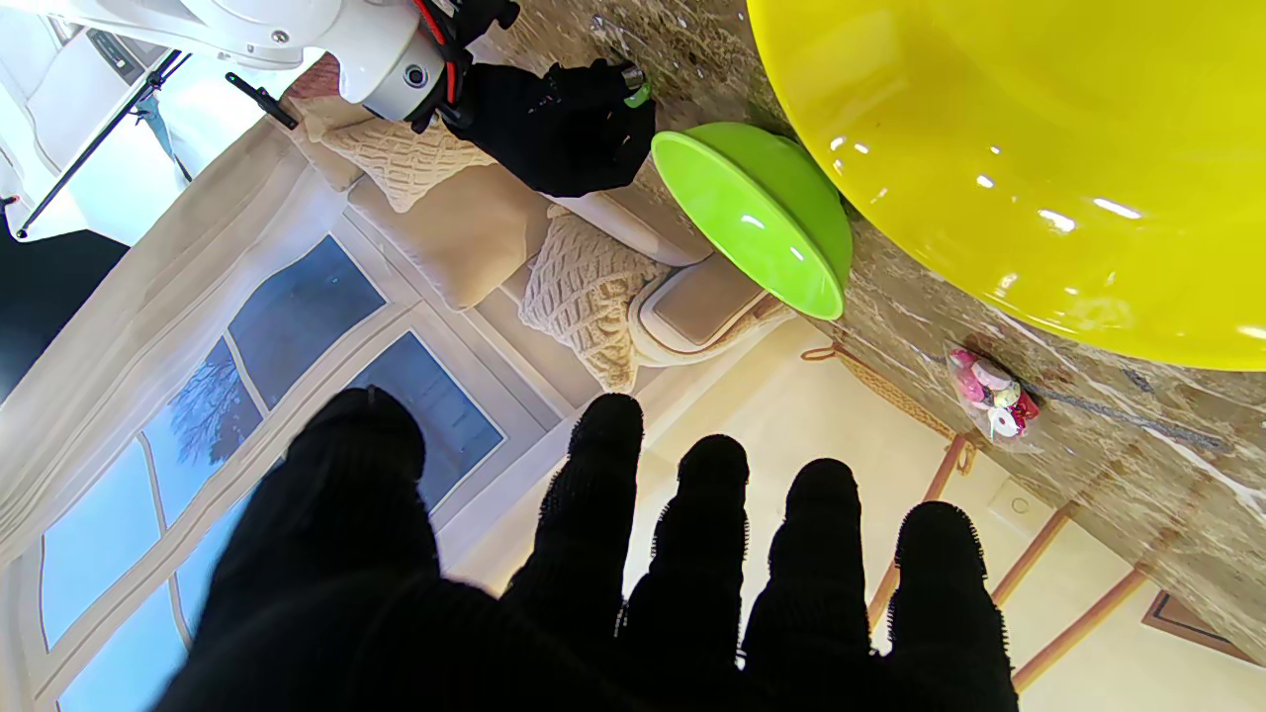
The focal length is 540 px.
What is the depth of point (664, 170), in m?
0.330
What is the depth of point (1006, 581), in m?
0.493
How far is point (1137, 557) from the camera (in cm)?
40.8
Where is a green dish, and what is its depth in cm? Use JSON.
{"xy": [749, 186], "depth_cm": 25.0}
